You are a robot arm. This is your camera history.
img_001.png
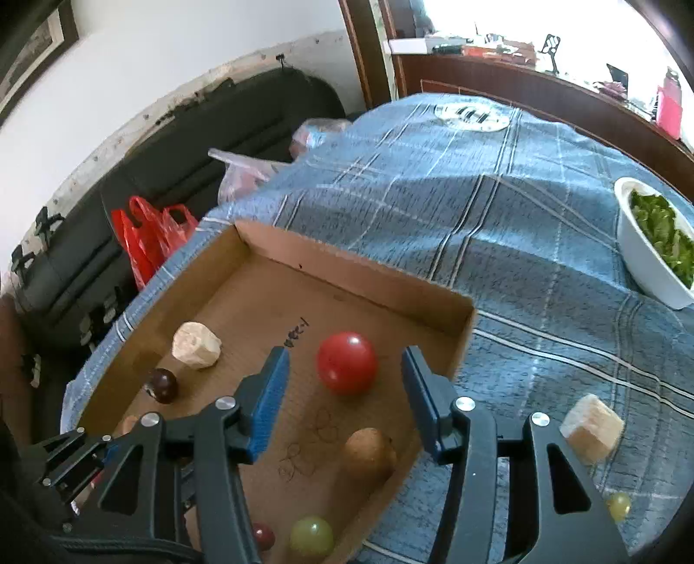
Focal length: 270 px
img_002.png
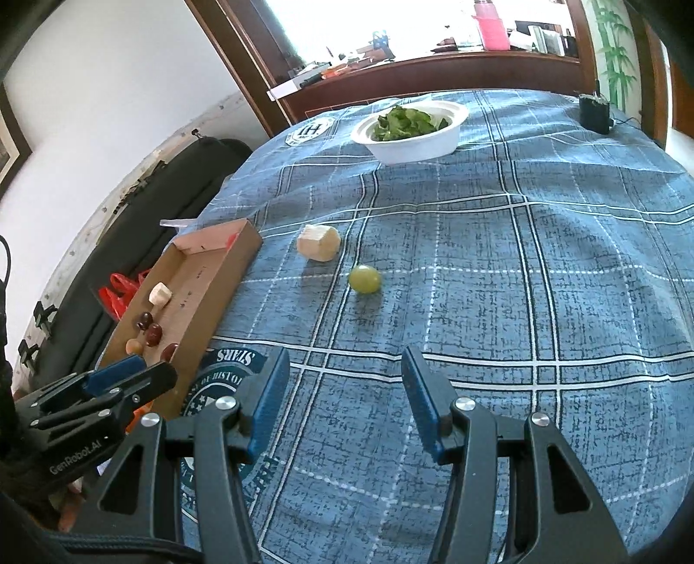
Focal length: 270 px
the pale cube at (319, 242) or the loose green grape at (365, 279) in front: The loose green grape.
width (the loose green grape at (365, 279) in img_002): 25 millimeters.
